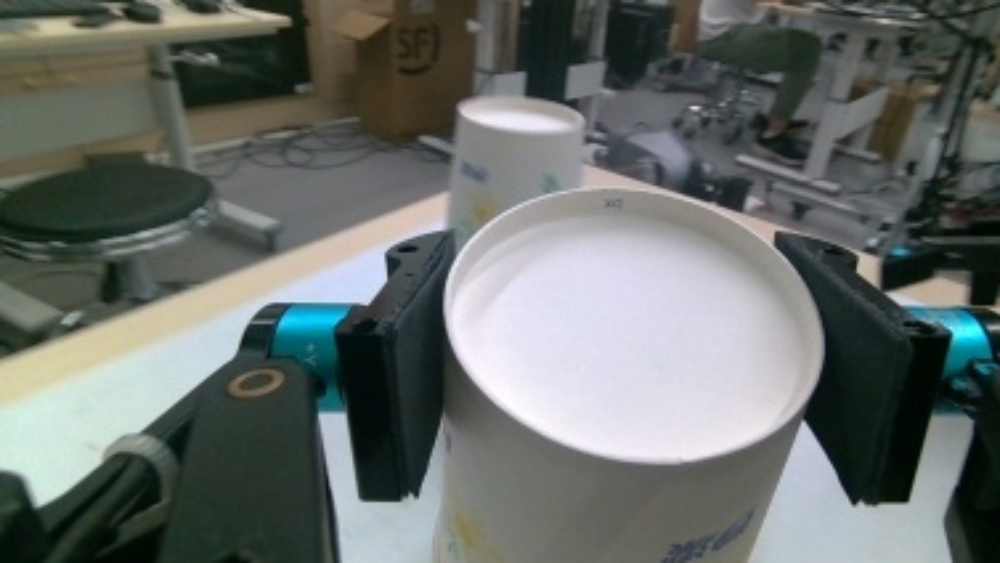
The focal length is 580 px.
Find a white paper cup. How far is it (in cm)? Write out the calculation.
Pixel: (518, 139)
Endpoints: (451, 167), (578, 176)
Apparent size = √((578 − 451)² + (176 − 167)²) = 127 px
Real size ≈ 5.3 cm
Depth = focal length × real size ÷ apparent size = 580 × 5.3 ÷ 127 = 24.2 cm
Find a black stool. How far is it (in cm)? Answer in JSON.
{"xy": [99, 213], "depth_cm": 91.6}
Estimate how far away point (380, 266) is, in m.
0.469
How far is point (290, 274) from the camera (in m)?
0.469
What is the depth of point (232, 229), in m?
1.753
